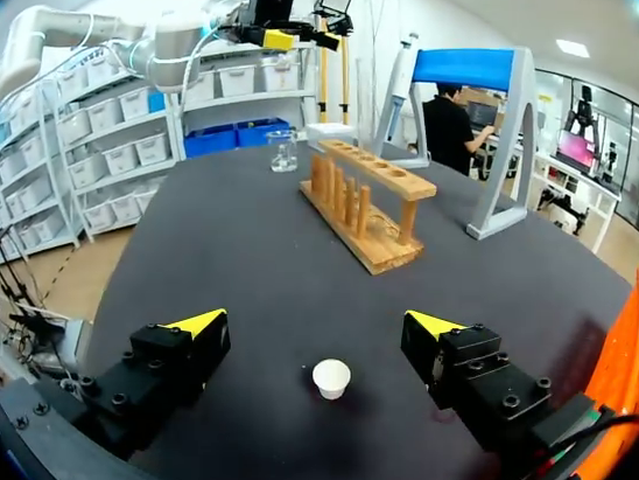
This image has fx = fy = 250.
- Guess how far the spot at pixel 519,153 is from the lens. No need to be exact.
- 1.23 m
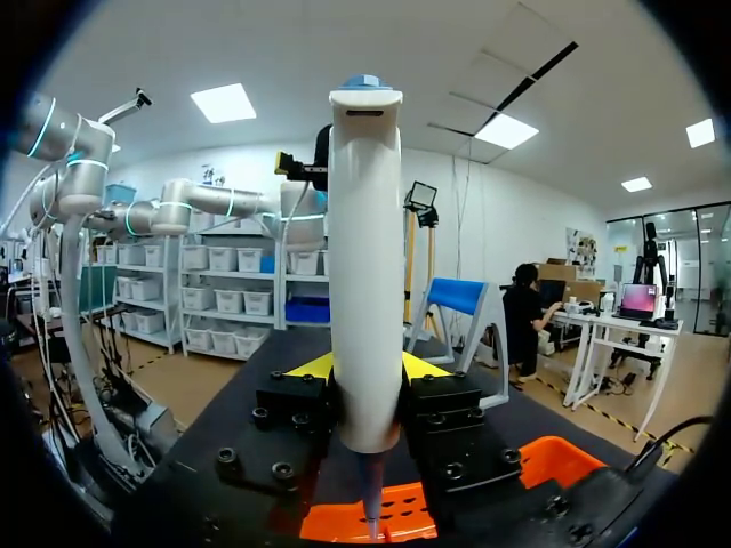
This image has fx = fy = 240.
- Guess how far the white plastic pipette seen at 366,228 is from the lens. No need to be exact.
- 0.09 m
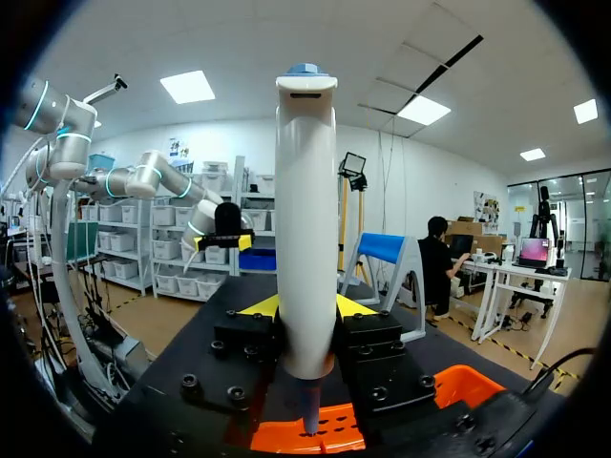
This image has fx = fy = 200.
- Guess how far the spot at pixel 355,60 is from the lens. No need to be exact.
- 1.43 m
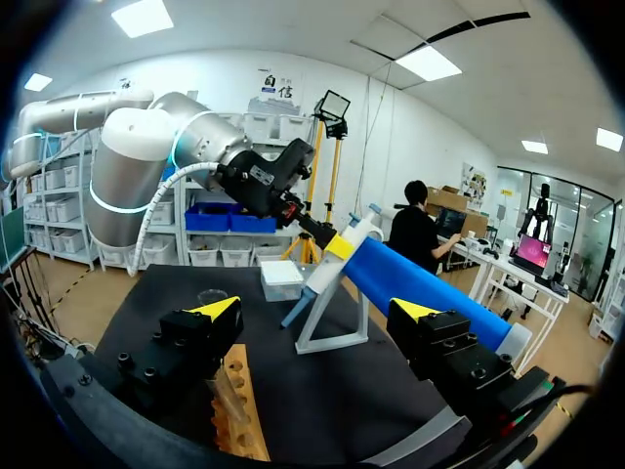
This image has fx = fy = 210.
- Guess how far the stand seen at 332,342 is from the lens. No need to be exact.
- 0.40 m
